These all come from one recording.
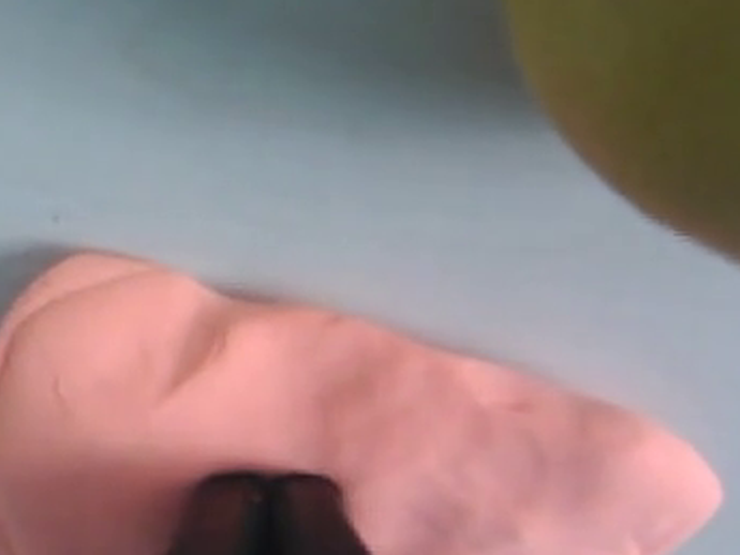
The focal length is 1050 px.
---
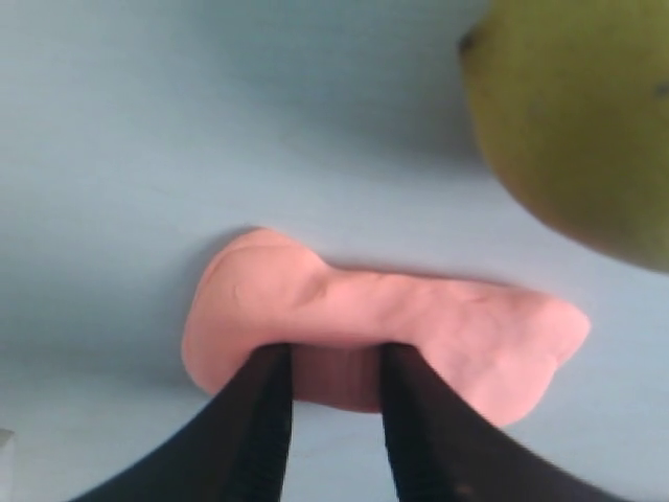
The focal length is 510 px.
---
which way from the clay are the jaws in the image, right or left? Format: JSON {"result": "left"}
